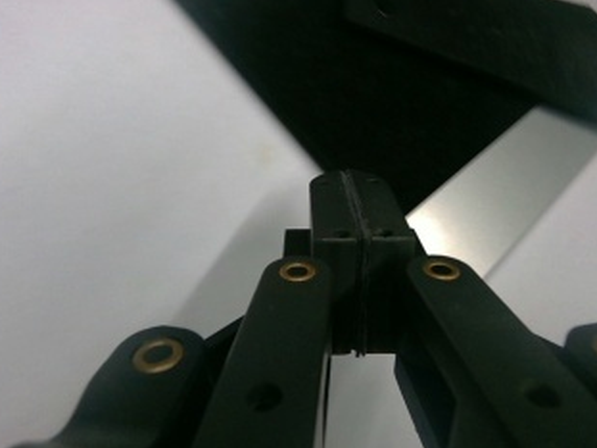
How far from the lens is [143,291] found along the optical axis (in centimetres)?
10.3

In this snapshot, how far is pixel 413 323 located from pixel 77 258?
0.08 m

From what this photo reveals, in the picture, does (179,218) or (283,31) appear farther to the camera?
(283,31)

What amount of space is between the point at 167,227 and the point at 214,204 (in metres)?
0.01

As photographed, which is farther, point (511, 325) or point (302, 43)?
point (302, 43)

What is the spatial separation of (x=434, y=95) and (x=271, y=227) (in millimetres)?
85

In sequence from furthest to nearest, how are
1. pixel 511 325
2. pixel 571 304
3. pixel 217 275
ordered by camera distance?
pixel 571 304, pixel 217 275, pixel 511 325

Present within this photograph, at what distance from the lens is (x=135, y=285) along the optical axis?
0.338 feet

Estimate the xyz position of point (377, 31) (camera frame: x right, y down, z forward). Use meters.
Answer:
(0.030, -0.073, 0.156)

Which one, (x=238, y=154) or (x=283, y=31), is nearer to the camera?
(x=238, y=154)

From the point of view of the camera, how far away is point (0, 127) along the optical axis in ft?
0.36

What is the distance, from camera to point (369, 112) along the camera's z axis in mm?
143

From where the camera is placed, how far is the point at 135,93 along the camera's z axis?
4.89 inches

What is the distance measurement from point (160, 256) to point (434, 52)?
0.13m

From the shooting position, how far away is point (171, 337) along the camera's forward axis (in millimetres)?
63

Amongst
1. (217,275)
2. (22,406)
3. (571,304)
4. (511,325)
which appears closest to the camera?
(511,325)

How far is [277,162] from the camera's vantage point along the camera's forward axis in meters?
0.13

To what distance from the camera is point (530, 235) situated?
5.55 inches

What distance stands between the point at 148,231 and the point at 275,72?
2.71 inches

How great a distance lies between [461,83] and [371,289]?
117 millimetres

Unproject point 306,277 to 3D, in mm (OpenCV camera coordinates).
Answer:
(1, 9, 72)

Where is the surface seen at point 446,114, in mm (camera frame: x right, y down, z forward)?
(55, -41, 153)

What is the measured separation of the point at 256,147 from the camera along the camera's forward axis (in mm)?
128
